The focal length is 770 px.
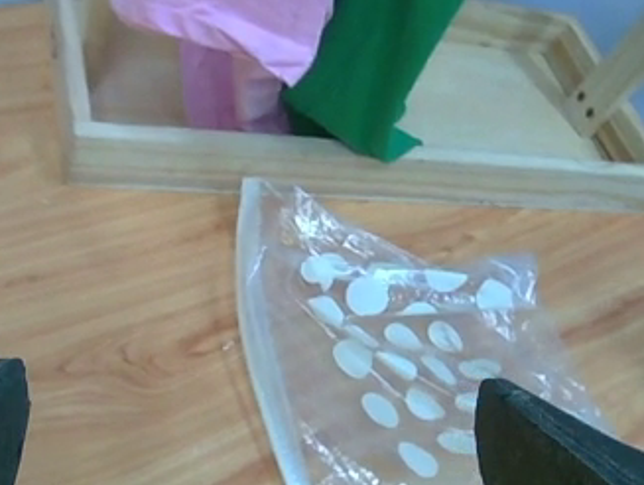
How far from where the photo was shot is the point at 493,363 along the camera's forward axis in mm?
585

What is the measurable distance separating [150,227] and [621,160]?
504 mm

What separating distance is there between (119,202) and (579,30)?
0.571m

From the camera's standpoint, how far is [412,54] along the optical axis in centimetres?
48.0

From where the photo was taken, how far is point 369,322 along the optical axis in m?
0.549

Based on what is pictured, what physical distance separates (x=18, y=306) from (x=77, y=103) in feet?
0.482

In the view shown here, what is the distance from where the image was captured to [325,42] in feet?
1.704

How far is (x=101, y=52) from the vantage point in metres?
0.626

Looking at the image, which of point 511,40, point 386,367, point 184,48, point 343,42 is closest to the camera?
point 343,42

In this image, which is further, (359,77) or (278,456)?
(359,77)

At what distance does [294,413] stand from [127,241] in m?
0.167

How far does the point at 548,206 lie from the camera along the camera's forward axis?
2.435 ft

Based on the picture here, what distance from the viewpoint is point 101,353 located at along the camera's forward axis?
1.549 ft

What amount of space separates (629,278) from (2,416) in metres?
0.689

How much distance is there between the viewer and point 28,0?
2.140 ft

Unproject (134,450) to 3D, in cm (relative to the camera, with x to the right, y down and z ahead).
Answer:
(-11.1, 12.3, 44.3)

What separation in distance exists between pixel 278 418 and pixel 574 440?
1.302 feet

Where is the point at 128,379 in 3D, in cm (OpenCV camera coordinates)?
(-12.1, 8.6, 46.9)

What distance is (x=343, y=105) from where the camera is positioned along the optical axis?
54.9 centimetres

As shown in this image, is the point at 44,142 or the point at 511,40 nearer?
the point at 44,142

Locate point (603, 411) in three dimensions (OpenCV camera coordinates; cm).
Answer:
(21.8, 13.1, 61.1)

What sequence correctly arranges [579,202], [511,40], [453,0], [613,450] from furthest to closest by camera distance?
1. [511,40]
2. [579,202]
3. [453,0]
4. [613,450]

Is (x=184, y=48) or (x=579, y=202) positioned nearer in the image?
(x=184, y=48)
